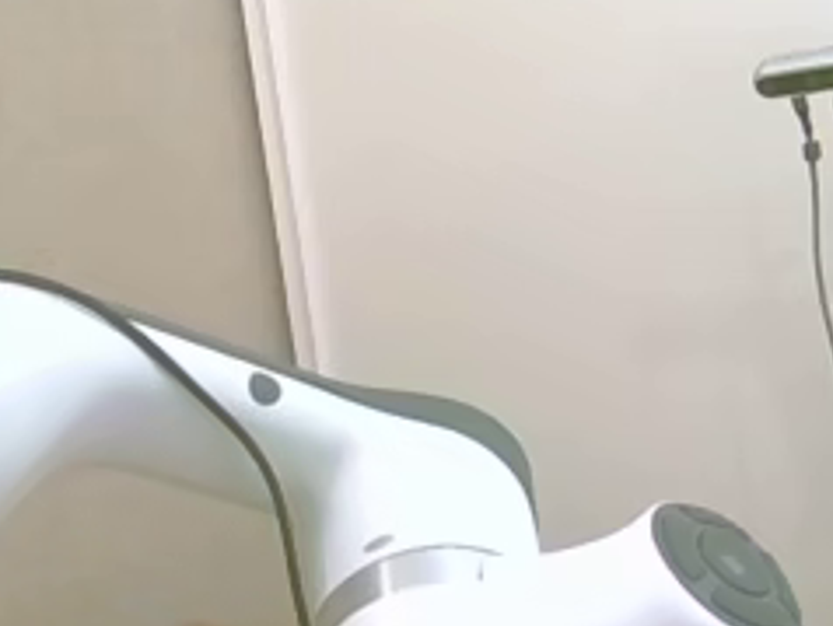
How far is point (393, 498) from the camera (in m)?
0.53
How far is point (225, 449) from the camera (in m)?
0.53
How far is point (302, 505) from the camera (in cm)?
56.0
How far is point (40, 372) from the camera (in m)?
0.43
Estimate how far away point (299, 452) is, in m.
0.54
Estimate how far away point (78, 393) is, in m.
0.45
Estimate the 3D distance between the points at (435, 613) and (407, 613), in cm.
1.0
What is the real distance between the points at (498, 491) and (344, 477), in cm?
6.1
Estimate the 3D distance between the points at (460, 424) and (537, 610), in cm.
10.8
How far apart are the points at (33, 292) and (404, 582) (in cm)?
16.3
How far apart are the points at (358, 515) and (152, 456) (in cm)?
8.2
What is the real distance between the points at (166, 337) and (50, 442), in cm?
8.5
